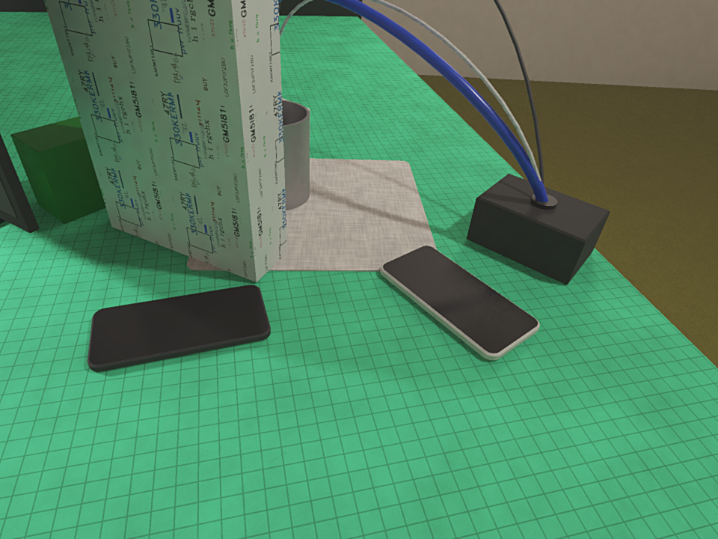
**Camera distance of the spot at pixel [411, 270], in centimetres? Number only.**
51.3

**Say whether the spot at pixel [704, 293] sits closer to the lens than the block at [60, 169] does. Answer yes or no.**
No.

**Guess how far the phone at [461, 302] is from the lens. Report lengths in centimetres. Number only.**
47.9

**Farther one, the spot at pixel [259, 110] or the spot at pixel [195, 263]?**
spot at pixel [195, 263]

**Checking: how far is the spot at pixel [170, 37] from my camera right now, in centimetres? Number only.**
37.6

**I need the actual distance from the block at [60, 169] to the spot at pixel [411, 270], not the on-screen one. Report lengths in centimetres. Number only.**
39.0

